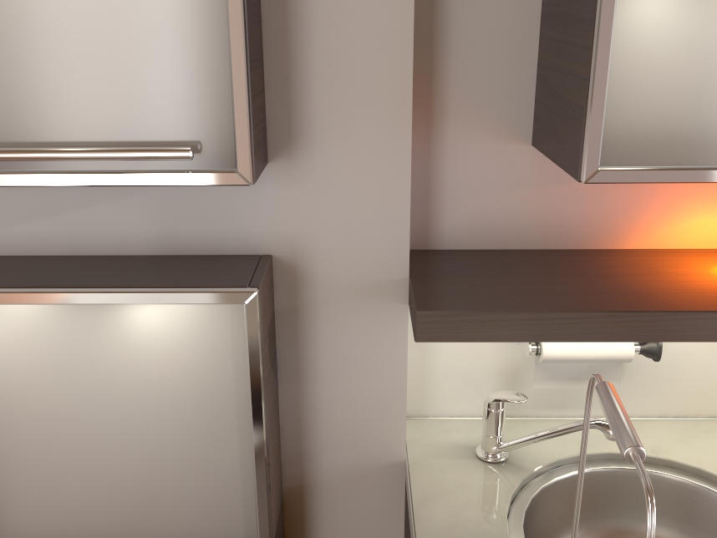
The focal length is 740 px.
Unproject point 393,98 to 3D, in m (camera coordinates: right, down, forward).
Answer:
(0.05, -0.26, 1.13)

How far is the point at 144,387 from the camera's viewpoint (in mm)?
1117

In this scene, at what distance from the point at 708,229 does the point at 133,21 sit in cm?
104

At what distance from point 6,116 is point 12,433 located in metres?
0.49

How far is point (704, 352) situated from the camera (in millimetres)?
1434

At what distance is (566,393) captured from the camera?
1464mm

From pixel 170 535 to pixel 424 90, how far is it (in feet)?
2.80

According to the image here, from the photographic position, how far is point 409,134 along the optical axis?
3.77ft

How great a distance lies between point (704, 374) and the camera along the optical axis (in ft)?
4.75

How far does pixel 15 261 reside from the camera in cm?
119

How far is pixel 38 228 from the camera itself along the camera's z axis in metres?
1.20

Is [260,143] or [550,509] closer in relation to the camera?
[260,143]

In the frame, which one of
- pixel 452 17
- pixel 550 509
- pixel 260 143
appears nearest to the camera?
pixel 260 143

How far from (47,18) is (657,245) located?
107cm

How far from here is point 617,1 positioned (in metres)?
0.94

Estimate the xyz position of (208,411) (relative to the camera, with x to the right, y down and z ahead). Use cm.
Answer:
(-23, 22, 113)

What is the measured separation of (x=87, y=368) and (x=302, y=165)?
0.45 metres

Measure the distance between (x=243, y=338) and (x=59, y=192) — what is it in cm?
39

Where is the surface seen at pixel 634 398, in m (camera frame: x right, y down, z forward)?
(0.54, 0.25, 1.47)

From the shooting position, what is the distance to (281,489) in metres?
1.34

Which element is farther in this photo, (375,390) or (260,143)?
(375,390)

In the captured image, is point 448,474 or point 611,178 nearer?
point 611,178

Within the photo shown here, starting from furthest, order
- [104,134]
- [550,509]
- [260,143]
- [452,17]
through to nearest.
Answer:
1. [550,509]
2. [452,17]
3. [260,143]
4. [104,134]
